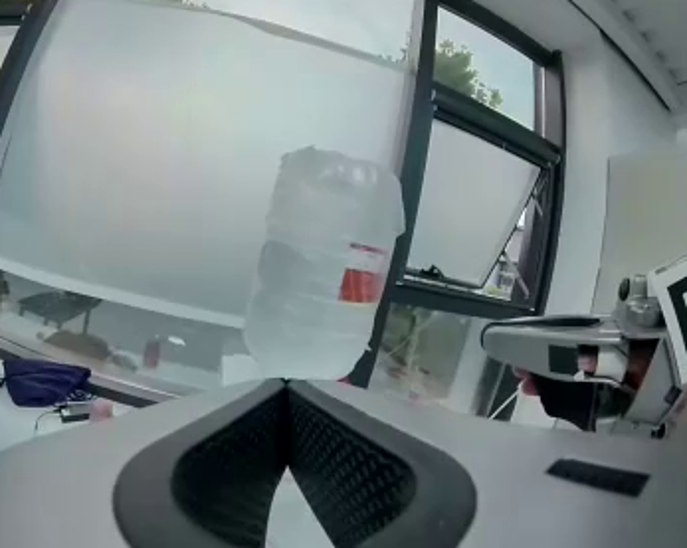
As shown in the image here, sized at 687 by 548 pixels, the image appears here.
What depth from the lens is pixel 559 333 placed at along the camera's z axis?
0.619ft

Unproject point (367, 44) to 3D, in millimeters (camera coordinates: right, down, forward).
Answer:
(138, -999, 1096)

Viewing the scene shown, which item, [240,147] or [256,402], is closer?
[256,402]

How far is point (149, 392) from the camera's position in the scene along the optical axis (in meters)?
0.991

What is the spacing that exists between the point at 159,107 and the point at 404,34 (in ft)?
3.776

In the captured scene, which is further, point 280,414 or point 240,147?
point 240,147

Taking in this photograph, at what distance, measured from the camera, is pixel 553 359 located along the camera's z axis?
188 mm

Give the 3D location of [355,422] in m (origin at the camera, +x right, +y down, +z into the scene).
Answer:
(0.004, 0.044, 0.087)

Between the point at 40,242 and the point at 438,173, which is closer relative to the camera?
the point at 40,242

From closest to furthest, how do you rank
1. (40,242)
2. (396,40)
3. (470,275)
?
(40,242) < (396,40) < (470,275)

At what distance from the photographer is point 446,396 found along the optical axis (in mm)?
1603

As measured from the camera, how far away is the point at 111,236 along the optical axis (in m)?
0.896

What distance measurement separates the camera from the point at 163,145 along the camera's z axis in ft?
2.959

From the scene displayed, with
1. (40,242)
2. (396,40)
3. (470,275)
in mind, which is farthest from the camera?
(470,275)

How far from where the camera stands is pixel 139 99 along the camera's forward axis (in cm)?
84.2

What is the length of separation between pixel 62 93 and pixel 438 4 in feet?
6.084

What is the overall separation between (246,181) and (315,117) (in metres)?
0.373

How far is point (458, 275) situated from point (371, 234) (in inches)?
43.64

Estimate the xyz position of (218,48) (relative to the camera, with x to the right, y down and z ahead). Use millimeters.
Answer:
(-468, -884, 904)

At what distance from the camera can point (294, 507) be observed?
20.38 inches

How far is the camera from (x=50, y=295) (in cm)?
88.4

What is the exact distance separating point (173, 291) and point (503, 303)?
1439mm

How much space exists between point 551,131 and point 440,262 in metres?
1.040
